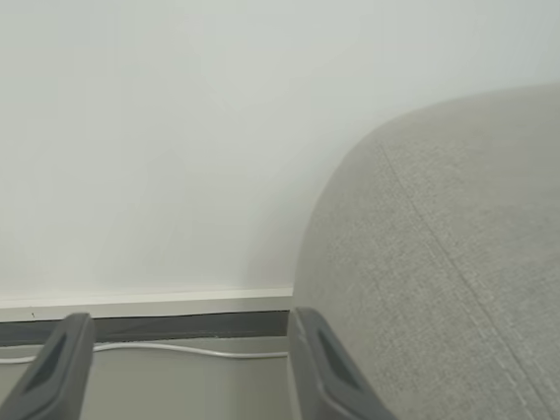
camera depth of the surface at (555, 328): 0.162 m
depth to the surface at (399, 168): 0.276 m
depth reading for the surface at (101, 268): 0.543 m
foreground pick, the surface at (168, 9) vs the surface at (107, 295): the surface at (168, 9)
